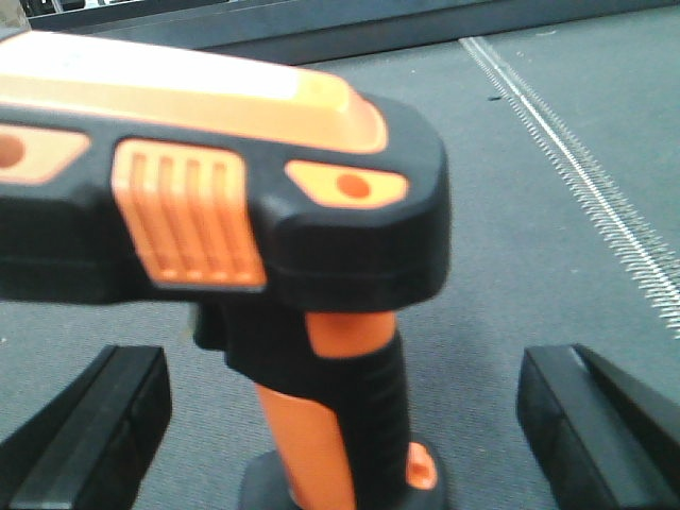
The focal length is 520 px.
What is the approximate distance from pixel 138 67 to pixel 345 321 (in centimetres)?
7.1

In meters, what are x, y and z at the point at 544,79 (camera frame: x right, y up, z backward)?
(0.209, 0.158, -0.530)

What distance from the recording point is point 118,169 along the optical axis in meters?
0.089

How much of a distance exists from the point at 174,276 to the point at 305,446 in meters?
0.082

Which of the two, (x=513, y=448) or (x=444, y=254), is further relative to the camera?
(x=513, y=448)

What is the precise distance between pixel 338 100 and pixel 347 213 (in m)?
0.028

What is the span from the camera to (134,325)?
0.319m

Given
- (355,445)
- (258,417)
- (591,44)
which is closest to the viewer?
(355,445)

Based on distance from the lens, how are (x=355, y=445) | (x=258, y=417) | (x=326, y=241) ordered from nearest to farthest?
(x=326, y=241) → (x=355, y=445) → (x=258, y=417)

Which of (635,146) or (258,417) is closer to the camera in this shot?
(258,417)

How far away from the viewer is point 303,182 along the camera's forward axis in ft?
0.307

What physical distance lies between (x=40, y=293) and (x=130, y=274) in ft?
0.049

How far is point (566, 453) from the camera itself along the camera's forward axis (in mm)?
88

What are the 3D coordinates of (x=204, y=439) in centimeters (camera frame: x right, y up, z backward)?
(-6.1, -9.4, -24.5)

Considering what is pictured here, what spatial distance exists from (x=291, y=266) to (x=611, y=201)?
317mm

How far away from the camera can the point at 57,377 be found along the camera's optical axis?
0.293 meters

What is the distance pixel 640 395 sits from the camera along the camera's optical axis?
8.5 centimetres

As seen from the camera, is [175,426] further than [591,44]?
No

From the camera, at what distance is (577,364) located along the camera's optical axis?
0.099m

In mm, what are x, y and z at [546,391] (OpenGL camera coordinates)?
(38, -28, -96)

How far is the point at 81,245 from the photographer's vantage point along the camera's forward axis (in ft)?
0.288

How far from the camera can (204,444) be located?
0.796ft

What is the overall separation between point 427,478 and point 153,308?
208mm
